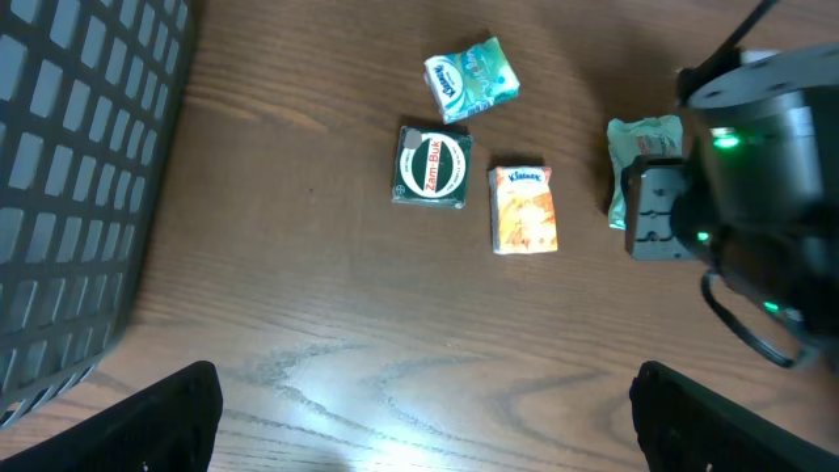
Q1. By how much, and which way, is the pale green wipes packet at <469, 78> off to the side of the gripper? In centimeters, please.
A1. 3.9 cm to the right.

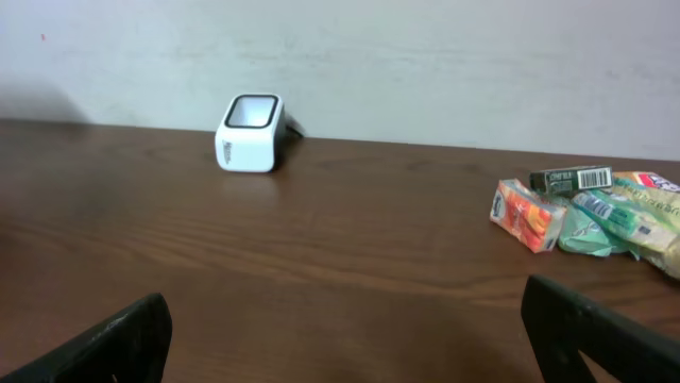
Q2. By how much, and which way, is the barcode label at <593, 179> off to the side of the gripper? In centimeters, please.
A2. 26.7 cm to the right.

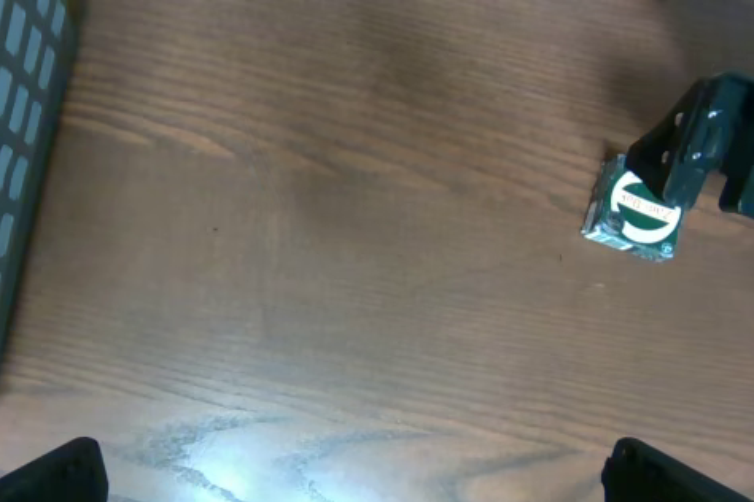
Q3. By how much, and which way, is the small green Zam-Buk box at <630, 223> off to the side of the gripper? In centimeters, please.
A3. 20.6 cm to the right.

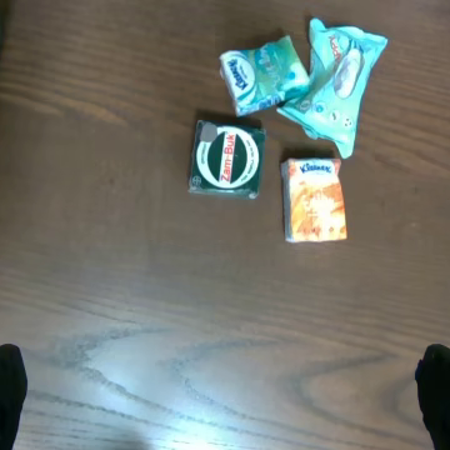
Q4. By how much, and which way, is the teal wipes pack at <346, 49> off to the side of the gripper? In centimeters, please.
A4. 11.5 cm to the right.

